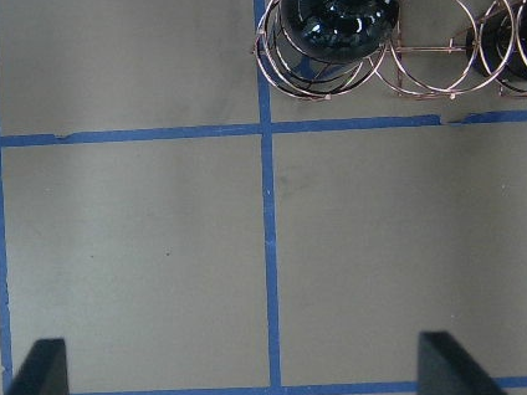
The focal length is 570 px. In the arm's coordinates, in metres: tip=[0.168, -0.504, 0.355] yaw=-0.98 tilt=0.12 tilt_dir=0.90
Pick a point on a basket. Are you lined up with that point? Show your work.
Basket: at (443, 24)
Where the gripper would land: (225, 210)
Error right in the image ≈ 0.193 m
Error up in the image ≈ 0.162 m
Image right, in the arm's axes = (cos(yaw), sin(yaw)) = (cos(-0.98), sin(-0.98)) = (0.557, -0.830)
Image up, in the arm's axes = (-sin(yaw), cos(yaw)) = (0.830, 0.557)
Move = error right * image right + error up * image up = 0.193 * (0.557, -0.830) + 0.162 * (0.830, 0.557) = (0.242, -0.070) m
Target = tip + move = (0.168, -0.504) + (0.242, -0.070) = (0.410, -0.574) m
Length of the move = sqrt(0.242^2 + (-0.070)^2) = 0.252 m
Lined up (within 0.02 m)? 0.252 >= 0.02, so no
